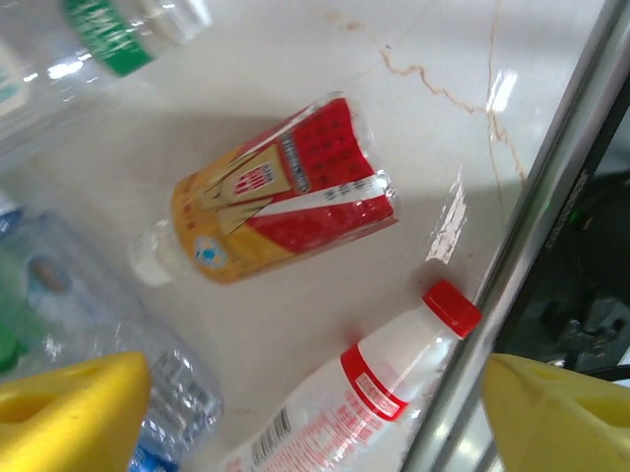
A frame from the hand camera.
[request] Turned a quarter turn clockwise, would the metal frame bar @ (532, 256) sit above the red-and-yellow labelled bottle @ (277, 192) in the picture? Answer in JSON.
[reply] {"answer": "no"}
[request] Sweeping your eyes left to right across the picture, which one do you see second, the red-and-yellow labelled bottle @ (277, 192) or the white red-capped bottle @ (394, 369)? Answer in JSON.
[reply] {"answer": "the white red-capped bottle"}
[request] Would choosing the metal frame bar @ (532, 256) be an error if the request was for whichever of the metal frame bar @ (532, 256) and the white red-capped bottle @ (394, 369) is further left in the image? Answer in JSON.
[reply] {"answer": "yes"}
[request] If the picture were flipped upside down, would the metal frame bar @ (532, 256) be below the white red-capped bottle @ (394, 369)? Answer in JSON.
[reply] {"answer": "yes"}
